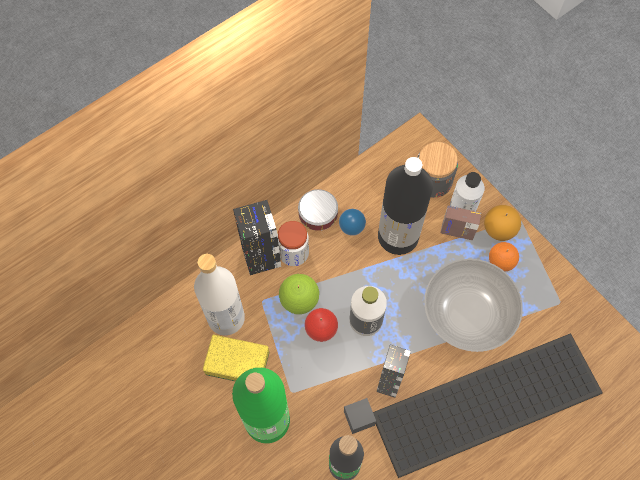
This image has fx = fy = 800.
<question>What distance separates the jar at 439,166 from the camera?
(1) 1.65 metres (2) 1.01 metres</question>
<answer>1</answer>
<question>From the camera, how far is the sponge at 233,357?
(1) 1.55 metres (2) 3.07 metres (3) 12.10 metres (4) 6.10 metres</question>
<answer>1</answer>
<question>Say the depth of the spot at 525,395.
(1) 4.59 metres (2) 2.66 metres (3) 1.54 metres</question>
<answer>3</answer>
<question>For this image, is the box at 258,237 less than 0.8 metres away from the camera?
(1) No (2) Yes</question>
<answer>1</answer>
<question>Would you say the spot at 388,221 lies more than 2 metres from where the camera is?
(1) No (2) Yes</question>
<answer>1</answer>
